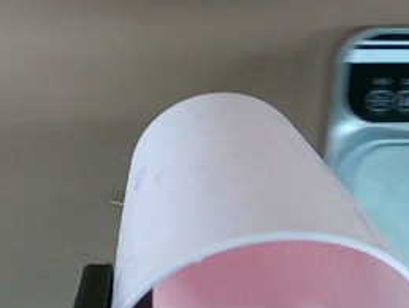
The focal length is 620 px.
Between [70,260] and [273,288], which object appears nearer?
[273,288]

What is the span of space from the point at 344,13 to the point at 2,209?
8.43 inches

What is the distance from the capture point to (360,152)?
0.320 m

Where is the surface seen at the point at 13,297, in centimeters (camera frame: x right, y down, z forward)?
(-11.4, 8.5, 37.2)

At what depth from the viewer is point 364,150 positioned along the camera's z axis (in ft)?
1.048

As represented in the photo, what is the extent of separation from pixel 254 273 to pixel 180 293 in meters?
0.025

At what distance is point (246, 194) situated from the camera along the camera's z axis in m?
0.137

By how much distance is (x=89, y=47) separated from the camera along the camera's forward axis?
0.306 meters

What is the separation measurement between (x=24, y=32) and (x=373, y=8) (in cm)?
17.9

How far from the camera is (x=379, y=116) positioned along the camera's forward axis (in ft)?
1.065

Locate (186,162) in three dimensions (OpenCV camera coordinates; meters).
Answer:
(-0.005, 0.002, 0.161)

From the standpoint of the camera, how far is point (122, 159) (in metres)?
0.339

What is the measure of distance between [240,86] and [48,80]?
0.101 meters

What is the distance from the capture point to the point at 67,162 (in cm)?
33.5

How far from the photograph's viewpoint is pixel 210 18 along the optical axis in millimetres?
308

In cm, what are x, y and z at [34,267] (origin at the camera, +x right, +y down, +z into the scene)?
(-10.0, 6.6, 36.4)

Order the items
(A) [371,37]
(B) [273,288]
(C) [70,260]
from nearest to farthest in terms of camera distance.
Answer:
(B) [273,288] → (A) [371,37] → (C) [70,260]

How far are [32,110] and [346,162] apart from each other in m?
0.165

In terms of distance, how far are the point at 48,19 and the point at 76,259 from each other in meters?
0.145

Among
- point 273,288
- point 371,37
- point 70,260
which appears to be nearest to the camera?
point 273,288

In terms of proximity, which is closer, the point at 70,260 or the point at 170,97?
the point at 170,97

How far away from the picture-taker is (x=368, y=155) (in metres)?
0.320

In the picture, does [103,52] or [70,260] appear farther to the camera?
[70,260]
